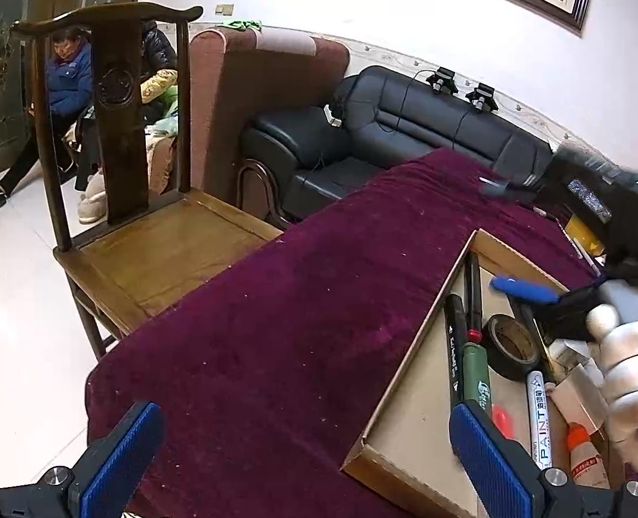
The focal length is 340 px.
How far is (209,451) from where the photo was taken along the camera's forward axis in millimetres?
140

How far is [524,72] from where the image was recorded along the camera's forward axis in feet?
4.28

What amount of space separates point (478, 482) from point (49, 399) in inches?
44.48

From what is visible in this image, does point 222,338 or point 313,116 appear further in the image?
point 313,116

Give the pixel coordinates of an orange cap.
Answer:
[584,456]

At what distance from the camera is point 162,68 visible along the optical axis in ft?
4.46

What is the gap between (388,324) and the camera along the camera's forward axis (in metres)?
0.24

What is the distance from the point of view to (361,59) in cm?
167.8

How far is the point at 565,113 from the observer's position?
128.2 centimetres

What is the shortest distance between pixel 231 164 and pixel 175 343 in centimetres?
130.1

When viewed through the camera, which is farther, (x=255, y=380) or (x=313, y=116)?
(x=313, y=116)

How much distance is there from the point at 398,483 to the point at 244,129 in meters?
1.39

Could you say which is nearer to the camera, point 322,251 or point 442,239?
point 322,251

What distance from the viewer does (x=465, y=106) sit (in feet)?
4.67

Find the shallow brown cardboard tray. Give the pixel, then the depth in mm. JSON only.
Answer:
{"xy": [412, 414], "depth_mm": 189}

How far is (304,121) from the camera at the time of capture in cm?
141.0

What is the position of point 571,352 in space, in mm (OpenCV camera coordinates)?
(242, 78, 249)

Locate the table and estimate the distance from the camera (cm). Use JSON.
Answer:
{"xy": [279, 375], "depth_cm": 18.6}

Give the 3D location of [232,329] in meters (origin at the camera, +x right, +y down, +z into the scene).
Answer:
(-0.053, 0.043, 0.203)

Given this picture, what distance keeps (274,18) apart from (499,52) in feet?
4.34
